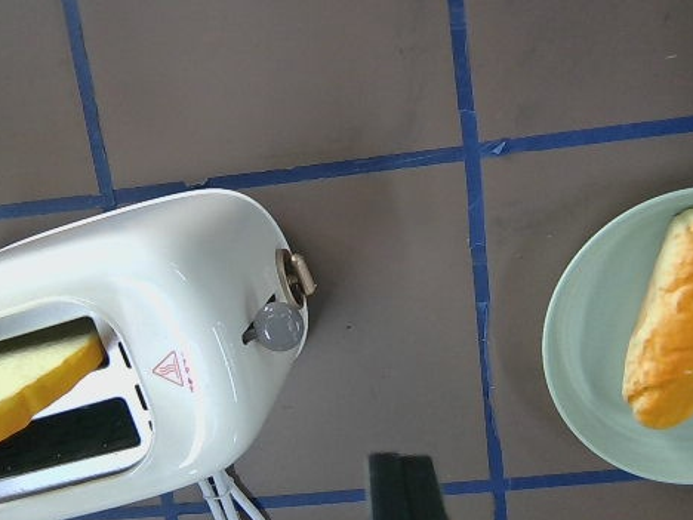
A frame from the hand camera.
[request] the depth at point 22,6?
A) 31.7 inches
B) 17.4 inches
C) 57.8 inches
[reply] B
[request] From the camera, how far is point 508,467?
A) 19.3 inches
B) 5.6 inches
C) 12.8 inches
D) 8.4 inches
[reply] A
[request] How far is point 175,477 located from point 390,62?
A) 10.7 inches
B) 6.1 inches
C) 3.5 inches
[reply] A
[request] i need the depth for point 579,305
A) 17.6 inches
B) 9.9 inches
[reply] A
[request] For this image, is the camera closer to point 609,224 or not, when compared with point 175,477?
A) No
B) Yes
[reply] A
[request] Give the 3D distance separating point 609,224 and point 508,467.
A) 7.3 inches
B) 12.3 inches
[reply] A
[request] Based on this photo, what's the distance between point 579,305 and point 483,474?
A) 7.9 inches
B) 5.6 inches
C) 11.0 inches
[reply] B
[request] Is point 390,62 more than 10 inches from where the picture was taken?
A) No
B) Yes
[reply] B
